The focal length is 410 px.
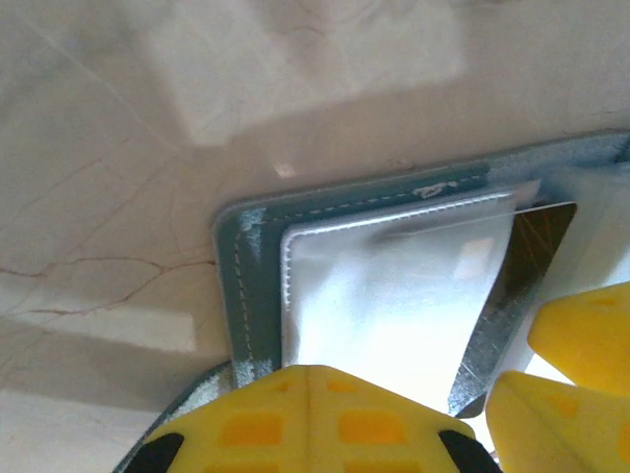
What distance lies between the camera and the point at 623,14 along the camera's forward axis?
0.271 feet

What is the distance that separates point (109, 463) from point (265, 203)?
77mm

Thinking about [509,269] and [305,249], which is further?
[509,269]

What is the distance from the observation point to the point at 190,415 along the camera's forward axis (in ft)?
0.22

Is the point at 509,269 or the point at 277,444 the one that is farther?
the point at 509,269

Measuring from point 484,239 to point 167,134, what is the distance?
68 mm

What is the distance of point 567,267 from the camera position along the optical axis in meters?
0.10

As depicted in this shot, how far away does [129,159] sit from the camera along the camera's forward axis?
6.0 cm

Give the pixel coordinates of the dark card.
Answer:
(535, 252)

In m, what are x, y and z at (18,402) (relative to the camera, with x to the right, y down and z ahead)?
(-0.056, 0.032, 0.076)

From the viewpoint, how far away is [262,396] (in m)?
0.07

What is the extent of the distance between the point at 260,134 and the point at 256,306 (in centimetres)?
3.3

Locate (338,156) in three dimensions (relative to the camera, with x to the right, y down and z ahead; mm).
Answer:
(4, -14, 74)

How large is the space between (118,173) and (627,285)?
11.9 centimetres

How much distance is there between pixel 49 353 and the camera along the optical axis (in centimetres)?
7.3

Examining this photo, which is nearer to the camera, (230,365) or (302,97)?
(302,97)

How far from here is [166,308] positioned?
78 mm

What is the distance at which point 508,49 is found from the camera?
0.08 meters
